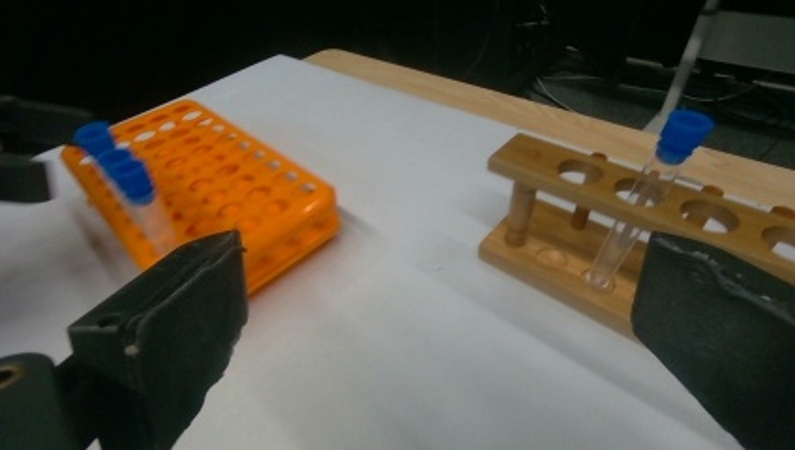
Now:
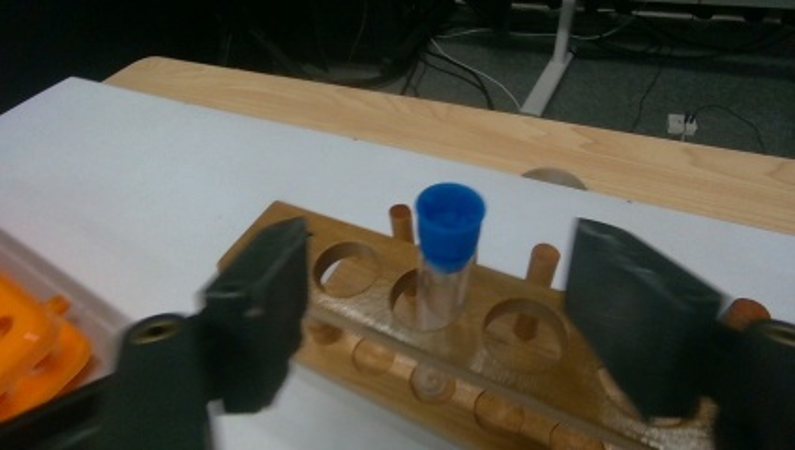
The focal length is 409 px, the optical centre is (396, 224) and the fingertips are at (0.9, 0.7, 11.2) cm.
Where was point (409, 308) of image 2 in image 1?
[626, 196]
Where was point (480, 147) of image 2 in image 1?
[620, 153]
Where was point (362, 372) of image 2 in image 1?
[544, 267]
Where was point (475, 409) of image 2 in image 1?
[630, 301]
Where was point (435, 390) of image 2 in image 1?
[601, 284]
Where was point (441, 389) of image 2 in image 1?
[606, 284]
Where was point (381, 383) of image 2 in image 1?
[559, 275]
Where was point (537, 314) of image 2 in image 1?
[709, 213]
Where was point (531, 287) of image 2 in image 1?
[711, 196]
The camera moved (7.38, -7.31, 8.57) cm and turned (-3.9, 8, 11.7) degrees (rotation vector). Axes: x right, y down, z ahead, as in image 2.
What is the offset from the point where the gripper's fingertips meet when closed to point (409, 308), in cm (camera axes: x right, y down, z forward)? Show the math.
Same point in image 1: (626, 196)
Lens distortion: small
With the camera's turn undone = (626, 196) rotated by (3.9, -8, -11.7) degrees = (546, 133)
Disparity in y = 133 − 308 = -175 px
Pixels from centre = 133 − 224 = -91 px
Depth = (focal length × move down − pixels from centre × move ahead) / disparity = (409 × (-7.31) − (-91) × 8.57) / (-175) = (-2989.79 − (-779.87)) / (-175) = -2209.92 / (-175) = 12.6 cm
Right of the camera = (x − centre x) × depth / focal length = (409 − 396) × 12.6 / 409 = 0.4 cm
Down from the camera = (y − centre y) × depth / focal length = (308 − 224) × 12.6 / 409 = 2.6 cm
From the fingertips = (right, down, depth) − fingertips = (0.4, 2.6, 12.6) − (0.9, 0.7, 11.2) = (-0.5, 1.9, 1.4) cm
Between the fingers? no
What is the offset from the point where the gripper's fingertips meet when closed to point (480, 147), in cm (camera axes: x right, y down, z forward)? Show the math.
Same point in image 1: (620, 153)
Lens distortion: small
With the camera's turn undone = (620, 153) rotated by (3.9, -8, -11.7) degrees = (534, 93)
Disparity in x = 534 − 480 = 54 px
Pixels from centre = 534 − 396 = 138 px
Depth = (focal length × move right − pixels from centre × move ahead) / disparity = (409 × 7.38 − 138 × 8.57) / 54 = (3018.42 − 1182.66) / 54 = 1835.76 / 54 = 34.0 cm
Right of the camera = (x − centre x) × depth / focal length = (480 − 396) × 34.0 / 409 = 7.0 cm
Down from the camera = (y − centre y) × depth / focal length = (147 − 224) × 34.0 / 409 = -6.4 cm
From the fingertips = (right, down, depth) − fingertips = (7.0, -6.4, 34.0) − (0.9, 0.7, 11.2) = (6.1, -7.1, 22.8) cm
Between the fingers? no
